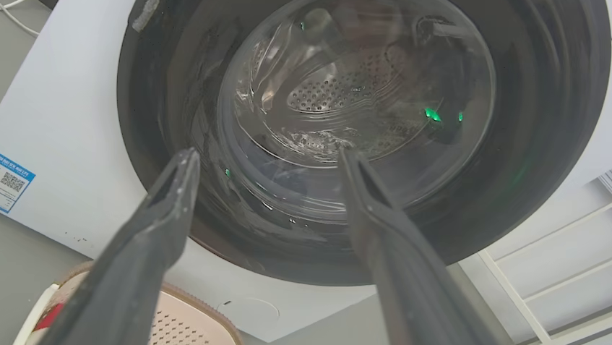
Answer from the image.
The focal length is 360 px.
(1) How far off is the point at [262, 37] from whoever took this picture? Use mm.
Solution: 363 millimetres
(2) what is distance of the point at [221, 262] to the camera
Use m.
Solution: 0.580 metres
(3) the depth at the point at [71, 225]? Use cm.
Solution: 51.9 centimetres
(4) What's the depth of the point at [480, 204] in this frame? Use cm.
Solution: 46.6 centimetres
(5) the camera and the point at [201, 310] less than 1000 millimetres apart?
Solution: Yes
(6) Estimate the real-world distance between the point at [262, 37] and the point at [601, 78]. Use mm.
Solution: 342 millimetres
